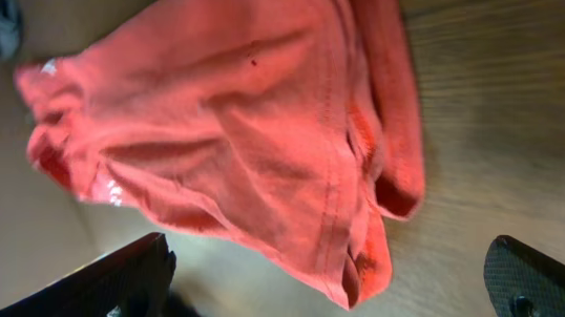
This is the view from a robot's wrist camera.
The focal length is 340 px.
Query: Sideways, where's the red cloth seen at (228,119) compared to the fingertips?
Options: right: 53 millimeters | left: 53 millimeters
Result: left: 53 millimeters
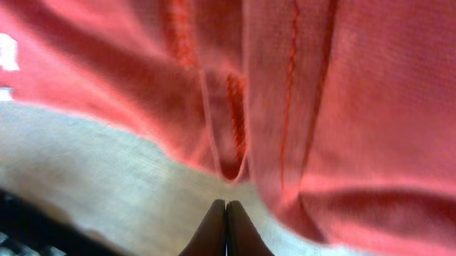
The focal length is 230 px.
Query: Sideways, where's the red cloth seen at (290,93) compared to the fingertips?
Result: right: 19 millimeters
